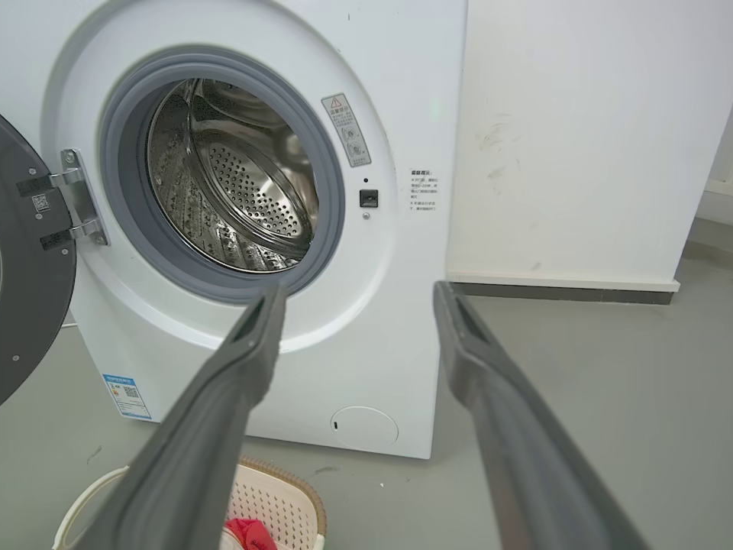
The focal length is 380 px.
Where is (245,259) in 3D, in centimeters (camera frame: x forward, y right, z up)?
(81.8, -26.8, 3.5)

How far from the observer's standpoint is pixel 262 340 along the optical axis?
0.089 m

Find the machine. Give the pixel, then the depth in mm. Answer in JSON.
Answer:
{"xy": [356, 351], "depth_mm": 555}

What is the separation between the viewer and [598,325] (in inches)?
39.77

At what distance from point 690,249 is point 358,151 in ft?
4.762

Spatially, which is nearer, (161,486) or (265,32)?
(161,486)

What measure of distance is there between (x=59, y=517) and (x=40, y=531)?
0.099 ft

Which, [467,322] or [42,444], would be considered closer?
[467,322]

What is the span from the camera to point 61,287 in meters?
0.499

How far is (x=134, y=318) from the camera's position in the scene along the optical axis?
59.1cm

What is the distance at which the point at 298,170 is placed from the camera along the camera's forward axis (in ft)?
2.758

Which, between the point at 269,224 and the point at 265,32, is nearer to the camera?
the point at 265,32

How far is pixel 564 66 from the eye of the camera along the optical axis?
0.848 m

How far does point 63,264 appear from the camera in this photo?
497mm

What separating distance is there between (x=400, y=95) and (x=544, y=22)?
669 millimetres

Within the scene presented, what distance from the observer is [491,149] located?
948mm

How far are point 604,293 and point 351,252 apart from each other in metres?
0.916

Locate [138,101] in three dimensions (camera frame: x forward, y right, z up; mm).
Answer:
(446, -282, 214)
